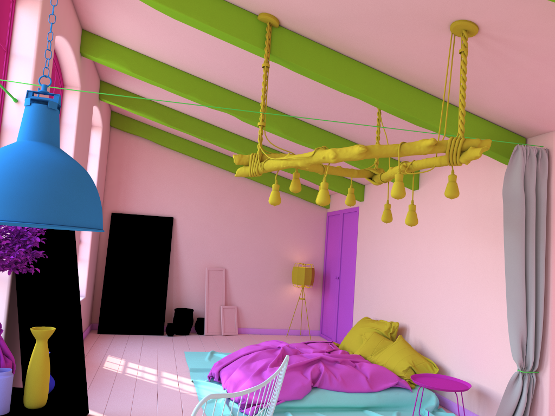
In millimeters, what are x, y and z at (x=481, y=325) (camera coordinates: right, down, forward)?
(2163, 1188, 5107)

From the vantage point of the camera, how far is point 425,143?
10.6ft

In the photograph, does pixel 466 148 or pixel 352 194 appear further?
pixel 352 194

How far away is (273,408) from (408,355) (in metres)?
4.18

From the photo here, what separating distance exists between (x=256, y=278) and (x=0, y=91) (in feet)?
21.6

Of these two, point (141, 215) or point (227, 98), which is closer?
point (227, 98)

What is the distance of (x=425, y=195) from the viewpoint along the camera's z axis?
642 cm

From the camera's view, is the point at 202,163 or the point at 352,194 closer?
the point at 352,194

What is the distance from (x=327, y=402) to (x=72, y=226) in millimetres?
4202

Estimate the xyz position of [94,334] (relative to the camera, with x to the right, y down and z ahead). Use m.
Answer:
(-3.23, 2.13, 8.47)

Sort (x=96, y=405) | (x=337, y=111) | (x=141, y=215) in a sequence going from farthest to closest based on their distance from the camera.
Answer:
(x=141, y=215) → (x=337, y=111) → (x=96, y=405)

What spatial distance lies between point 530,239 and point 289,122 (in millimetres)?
3176

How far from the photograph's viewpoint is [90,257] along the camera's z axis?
8.11m

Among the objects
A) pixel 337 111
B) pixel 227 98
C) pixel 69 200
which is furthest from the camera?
pixel 227 98

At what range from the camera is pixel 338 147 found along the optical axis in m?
6.35

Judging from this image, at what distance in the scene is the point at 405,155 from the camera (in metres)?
3.33

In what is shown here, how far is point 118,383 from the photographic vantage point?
5.64 m

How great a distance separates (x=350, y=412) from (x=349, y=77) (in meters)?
3.47

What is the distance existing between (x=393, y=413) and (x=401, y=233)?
8.54ft

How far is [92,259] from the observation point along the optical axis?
8412 mm

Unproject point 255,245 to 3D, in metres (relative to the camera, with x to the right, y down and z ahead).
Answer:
(-0.46, 0.64, 9.76)

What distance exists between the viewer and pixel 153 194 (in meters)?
9.34

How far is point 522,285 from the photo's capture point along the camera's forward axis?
427 cm
